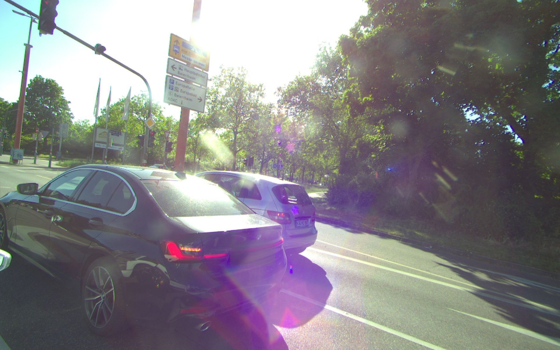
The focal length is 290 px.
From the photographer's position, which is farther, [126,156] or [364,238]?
[126,156]

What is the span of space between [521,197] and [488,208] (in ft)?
4.38

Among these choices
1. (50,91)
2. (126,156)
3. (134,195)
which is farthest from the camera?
(126,156)

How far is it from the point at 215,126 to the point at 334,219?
28352mm

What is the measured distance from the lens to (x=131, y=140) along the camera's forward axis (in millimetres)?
40480

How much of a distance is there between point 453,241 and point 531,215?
130 inches

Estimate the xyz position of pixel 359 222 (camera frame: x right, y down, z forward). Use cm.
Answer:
(353, 171, 1302)

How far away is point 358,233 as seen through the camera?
1114cm

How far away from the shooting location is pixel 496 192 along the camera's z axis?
42.4 feet

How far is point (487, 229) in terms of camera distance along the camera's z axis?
10954 mm

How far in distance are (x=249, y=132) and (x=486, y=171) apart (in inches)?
1047

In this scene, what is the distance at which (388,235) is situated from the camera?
36.4 ft

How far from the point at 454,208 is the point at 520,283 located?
625cm

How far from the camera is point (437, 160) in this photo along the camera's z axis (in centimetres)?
1538

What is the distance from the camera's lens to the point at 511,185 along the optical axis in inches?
491

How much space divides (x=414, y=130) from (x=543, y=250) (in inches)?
231

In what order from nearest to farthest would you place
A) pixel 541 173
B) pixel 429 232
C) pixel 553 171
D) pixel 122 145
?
pixel 429 232
pixel 541 173
pixel 553 171
pixel 122 145

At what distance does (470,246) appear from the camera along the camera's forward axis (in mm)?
10126

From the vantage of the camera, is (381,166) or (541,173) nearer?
(541,173)

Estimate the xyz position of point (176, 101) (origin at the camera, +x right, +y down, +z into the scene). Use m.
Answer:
(-4.66, -3.50, 12.77)

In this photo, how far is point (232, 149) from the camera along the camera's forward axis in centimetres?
3539

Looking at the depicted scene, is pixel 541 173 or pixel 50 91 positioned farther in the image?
pixel 50 91

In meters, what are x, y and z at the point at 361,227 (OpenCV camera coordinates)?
(3.35, 1.80, 12.00)
